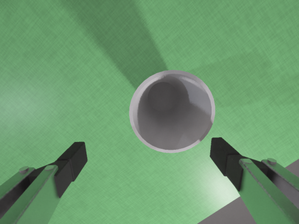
Q: The cup @ (172, 111) is how far from the camera, in inches?
A: 8.7
Q: Point (216, 6) is how far from the camera, in inches?
A: 7.9
Q: Point (71, 36) is how far from the camera, in inches?
A: 8.3
Q: Point (294, 100) is how far from the camera, in inches?
A: 9.0
Q: Point (192, 156) is how far from the camera, in inches?
A: 10.0
Q: Point (7, 173) is how far from the camera, in inches?
A: 10.5
Q: I want to know how far point (241, 124) is from the camera. Report lengths in inches.
A: 9.4
